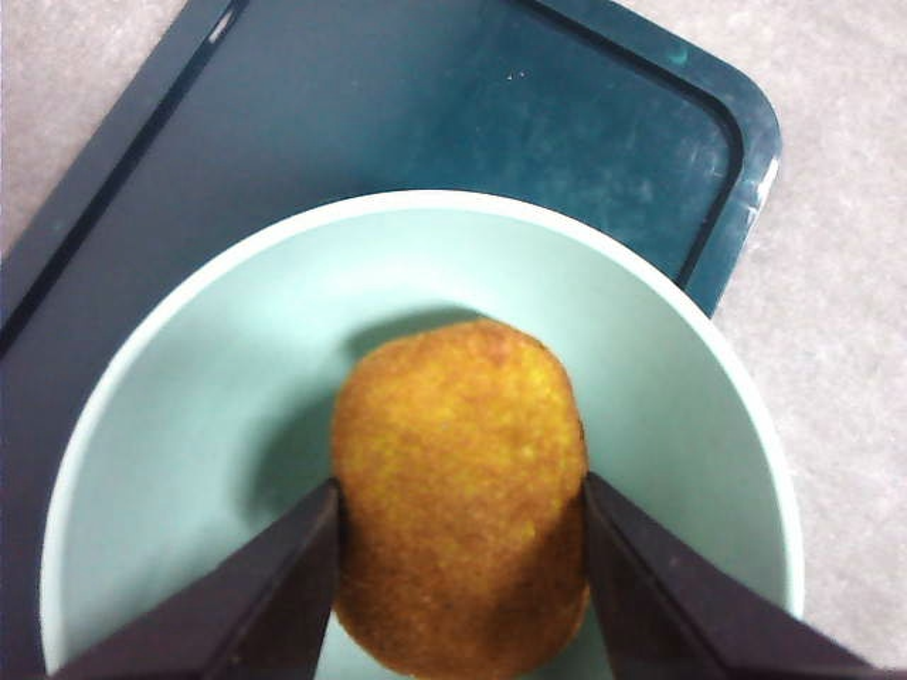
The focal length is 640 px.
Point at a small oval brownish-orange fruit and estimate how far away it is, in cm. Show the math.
Location: (458, 445)
Edge pixels: (344, 502), (579, 498)
Size in pixels = √((579 − 344)² + (502 − 498)²) = 235 px
True size ≈ 4.2 cm
Depth = focal length × true size ÷ size in pixels = 640 × 4.2 ÷ 235 = 11.4 cm
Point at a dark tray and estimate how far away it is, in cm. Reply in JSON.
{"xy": [272, 109], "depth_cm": 17.6}
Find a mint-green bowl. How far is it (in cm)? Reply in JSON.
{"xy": [200, 438], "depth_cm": 13.1}
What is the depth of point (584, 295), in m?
0.126
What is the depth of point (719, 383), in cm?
11.4
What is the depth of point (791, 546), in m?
0.106
